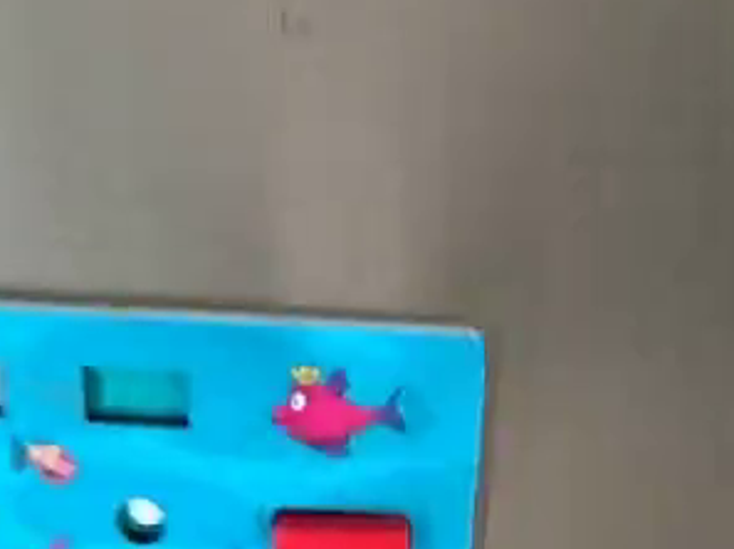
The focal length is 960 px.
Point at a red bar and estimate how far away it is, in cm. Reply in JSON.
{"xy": [344, 547], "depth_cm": 22.6}
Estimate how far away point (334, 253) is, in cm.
21.5
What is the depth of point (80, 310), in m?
0.22
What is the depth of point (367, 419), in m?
0.22
